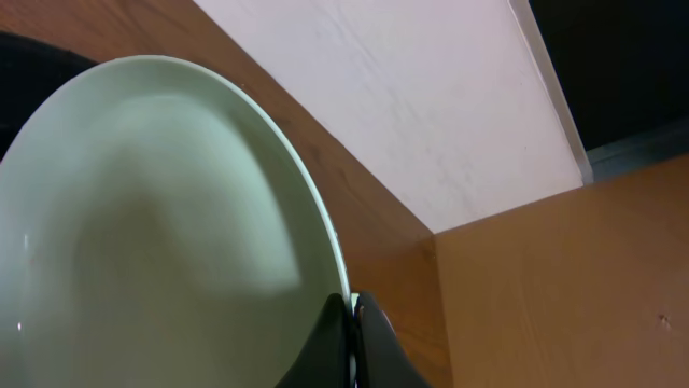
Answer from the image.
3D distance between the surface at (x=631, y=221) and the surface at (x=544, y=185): 6.7 inches.
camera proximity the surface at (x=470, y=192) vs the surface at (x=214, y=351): The surface at (x=214, y=351).
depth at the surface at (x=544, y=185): 30.7 inches.
